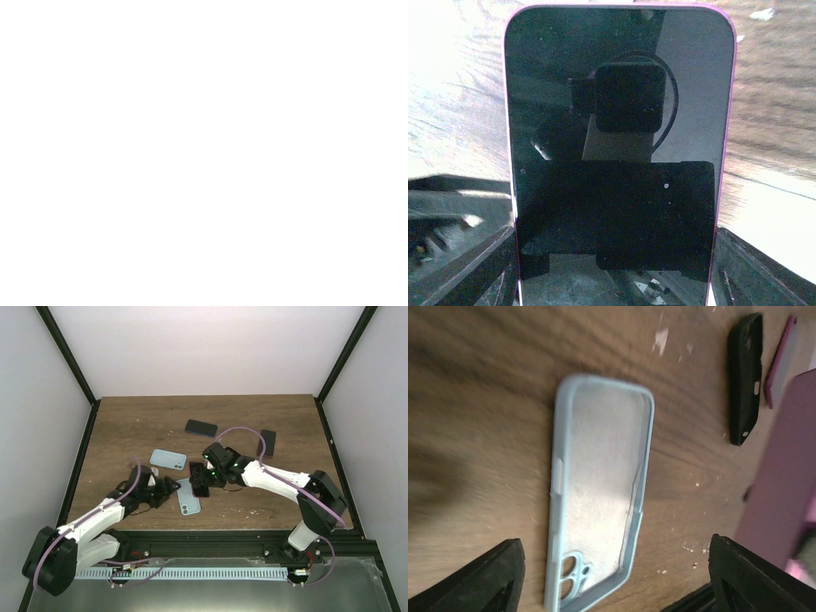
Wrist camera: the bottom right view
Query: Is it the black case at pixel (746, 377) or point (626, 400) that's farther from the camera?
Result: the black case at pixel (746, 377)
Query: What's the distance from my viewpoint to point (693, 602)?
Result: about 37 centimeters
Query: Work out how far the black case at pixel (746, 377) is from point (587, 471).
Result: about 26 centimeters
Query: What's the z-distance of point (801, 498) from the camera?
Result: about 11 centimeters
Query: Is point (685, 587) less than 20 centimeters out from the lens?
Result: nope
